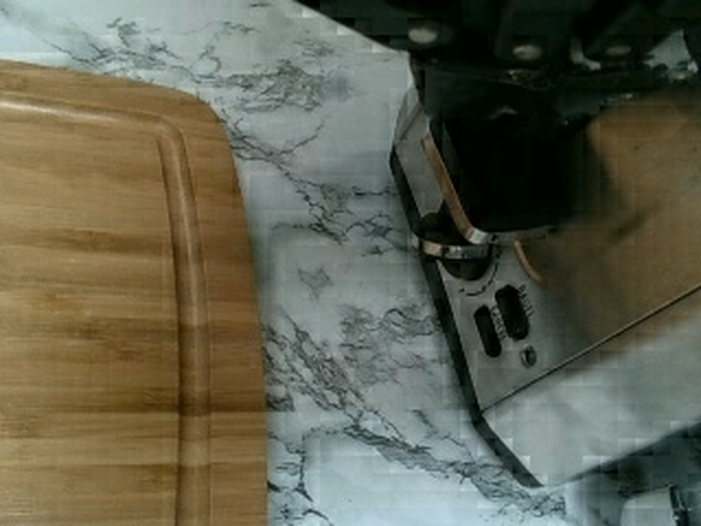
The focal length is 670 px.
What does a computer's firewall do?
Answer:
It filters network traffic to block unwanted connections.
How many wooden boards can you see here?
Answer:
There is one wooden board.
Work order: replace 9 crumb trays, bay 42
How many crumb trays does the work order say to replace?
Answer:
9 crumb trays
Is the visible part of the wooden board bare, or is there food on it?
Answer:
Bare
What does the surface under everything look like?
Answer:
It is a pale surface with dark, marble-like veins.
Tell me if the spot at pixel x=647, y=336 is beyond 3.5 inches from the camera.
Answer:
yes
